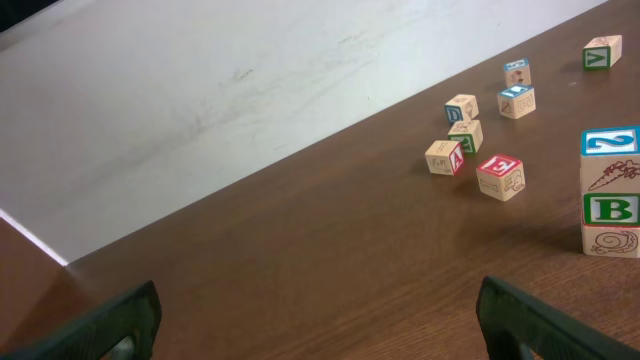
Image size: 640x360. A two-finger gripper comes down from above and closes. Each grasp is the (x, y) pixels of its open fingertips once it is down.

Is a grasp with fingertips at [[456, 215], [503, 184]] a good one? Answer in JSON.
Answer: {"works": false, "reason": "finger_hits_object"}

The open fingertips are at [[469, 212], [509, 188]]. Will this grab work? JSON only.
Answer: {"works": false, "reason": "finger_hits_object"}

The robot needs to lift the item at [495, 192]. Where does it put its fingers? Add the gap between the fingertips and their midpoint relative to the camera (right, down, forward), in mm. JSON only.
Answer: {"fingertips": [[482, 201], [525, 169]], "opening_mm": 59, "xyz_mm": [184, 4, 324]}

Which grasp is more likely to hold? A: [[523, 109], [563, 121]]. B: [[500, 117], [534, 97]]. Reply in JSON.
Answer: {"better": "B", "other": "finger_hits_object"}

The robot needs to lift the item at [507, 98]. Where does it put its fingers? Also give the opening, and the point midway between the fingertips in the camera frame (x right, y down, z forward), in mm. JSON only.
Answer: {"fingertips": [[490, 111], [545, 101]], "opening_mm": 62, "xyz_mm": [258, -97, 424]}

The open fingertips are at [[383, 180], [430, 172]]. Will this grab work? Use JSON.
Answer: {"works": false, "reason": "finger_hits_object"}

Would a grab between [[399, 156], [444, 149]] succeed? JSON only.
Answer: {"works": false, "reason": "misses"}

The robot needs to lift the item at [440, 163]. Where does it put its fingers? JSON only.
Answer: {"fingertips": [[421, 168], [473, 161]]}

